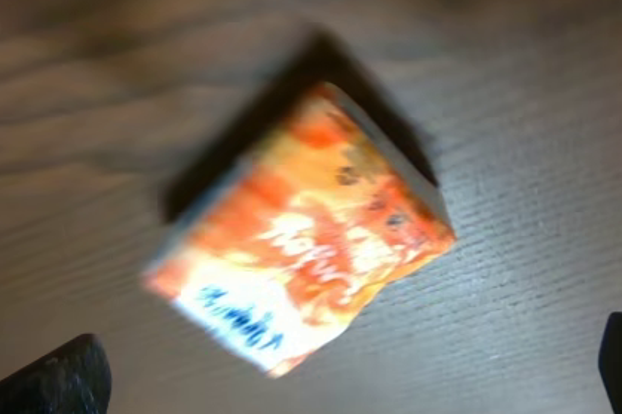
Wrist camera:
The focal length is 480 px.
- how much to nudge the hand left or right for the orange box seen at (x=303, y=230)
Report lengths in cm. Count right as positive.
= -1.0
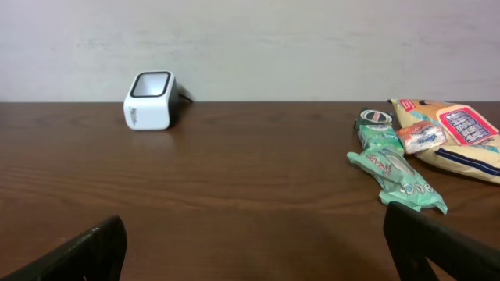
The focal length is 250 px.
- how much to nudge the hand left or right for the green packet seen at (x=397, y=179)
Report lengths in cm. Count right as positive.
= +18.6
